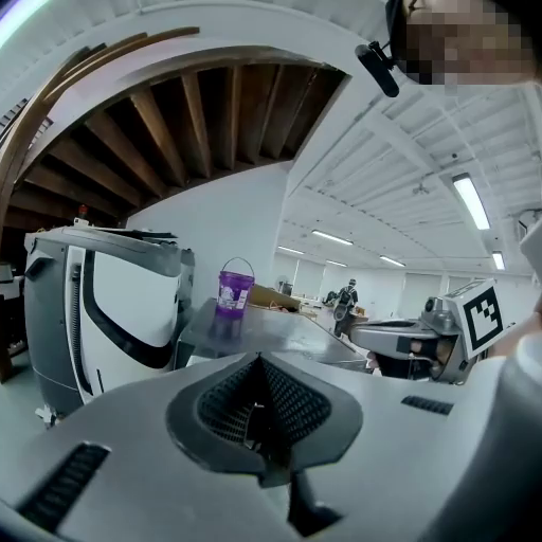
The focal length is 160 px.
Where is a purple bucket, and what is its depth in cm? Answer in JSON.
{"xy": [233, 285], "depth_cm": 65.8}
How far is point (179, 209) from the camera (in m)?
1.609
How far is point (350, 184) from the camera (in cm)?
201.3
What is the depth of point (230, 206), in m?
1.704
